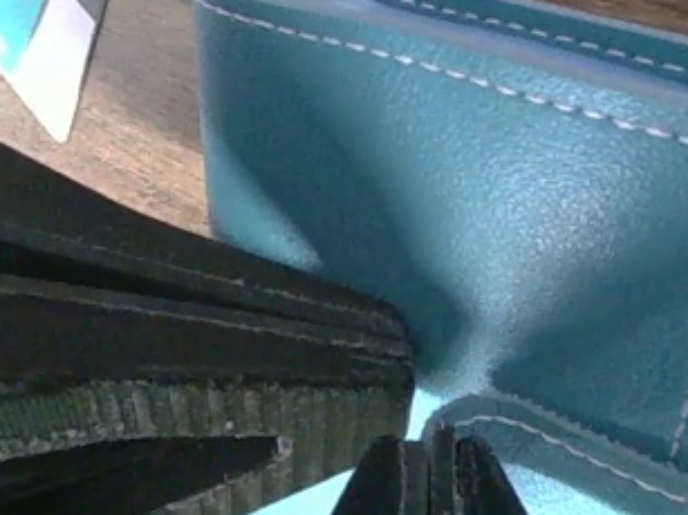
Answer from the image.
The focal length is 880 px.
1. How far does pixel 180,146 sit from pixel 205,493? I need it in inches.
2.7 in
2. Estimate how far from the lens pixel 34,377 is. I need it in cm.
7.8 cm
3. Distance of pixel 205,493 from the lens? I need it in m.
0.102 m
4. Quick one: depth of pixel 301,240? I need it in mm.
109 mm
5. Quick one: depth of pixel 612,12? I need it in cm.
8.7 cm
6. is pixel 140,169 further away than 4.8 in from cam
yes
